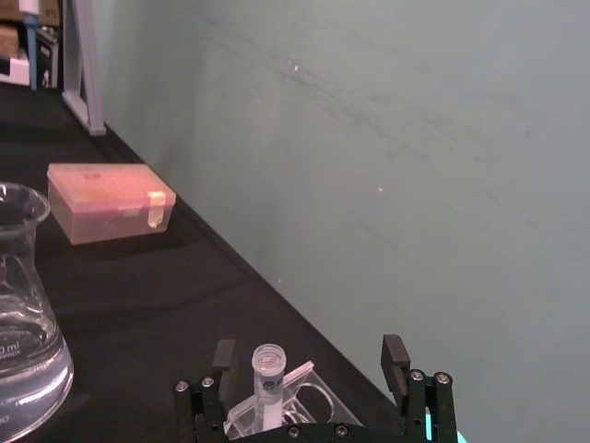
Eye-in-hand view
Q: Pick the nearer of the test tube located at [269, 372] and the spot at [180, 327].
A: test tube located at [269, 372]
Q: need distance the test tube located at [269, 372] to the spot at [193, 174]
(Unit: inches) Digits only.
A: 39.6
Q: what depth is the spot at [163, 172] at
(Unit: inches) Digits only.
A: 48.5
